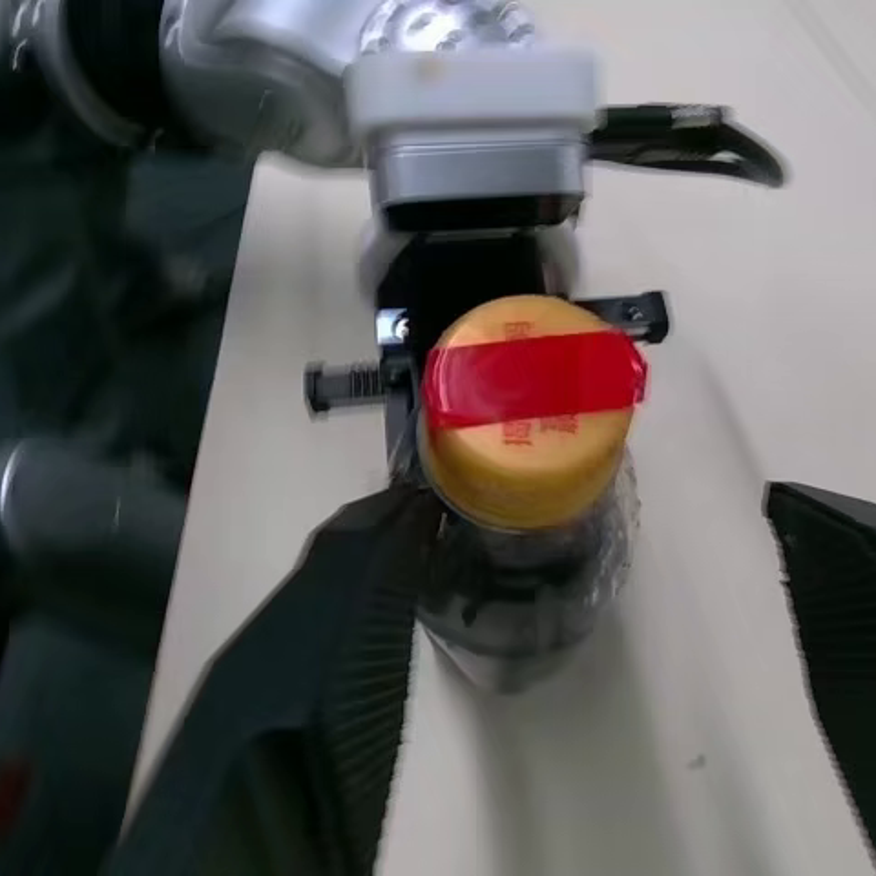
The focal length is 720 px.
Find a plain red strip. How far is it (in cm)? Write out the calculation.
Position in the image: (561, 375)
Edge pixels: (425, 391), (646, 365)
Apparent size = √((646 - 425)² + (391 - 365)²) = 223 px
Real size ≈ 3.1 cm
Depth = focal length · real size / apparent size = 720 · 3.1 / 223 = 10.0 cm
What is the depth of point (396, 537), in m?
0.089
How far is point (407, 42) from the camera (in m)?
0.207
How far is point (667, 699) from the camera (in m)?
0.235
